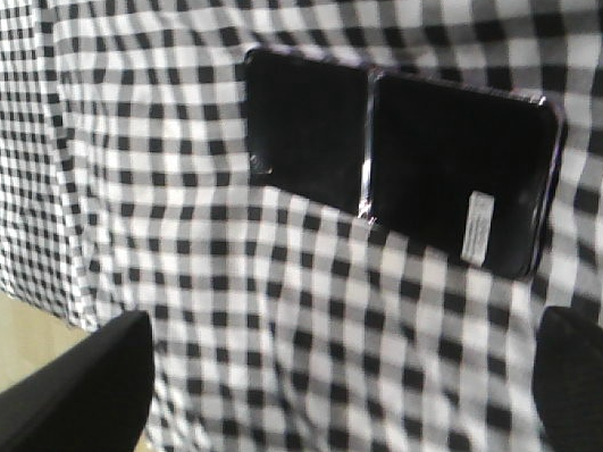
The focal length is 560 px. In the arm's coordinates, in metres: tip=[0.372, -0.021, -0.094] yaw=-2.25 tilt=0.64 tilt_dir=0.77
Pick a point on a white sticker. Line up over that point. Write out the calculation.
White sticker: pixel (477, 227)
Spot straight below the gripper: (532, 220)
Offset right in the image ≈ -0.023 m
Offset up in the image ≈ -0.008 m
Image right, in the arm's axes = (cos(yaw), sin(yaw)) = (cos(-2.25), sin(-2.25)) = (-0.628, -0.778)
Image up, in the arm's axes = (-sin(yaw), cos(yaw)) = (0.778, -0.628)
Move = offset right × image right + offset up × image up = -0.023 × (-0.628, -0.778) + (-0.008) × (0.778, -0.628) = (0.008, 0.023) m
Goal = tip + move = (0.372, -0.021) + (0.008, 0.023) = (0.380, 0.002) m
Length of the move = √(0.008² + 0.023²) = 0.024 m
Lined up before moving (within 0.02 m)? 0.024 ≥ 0.02, so no
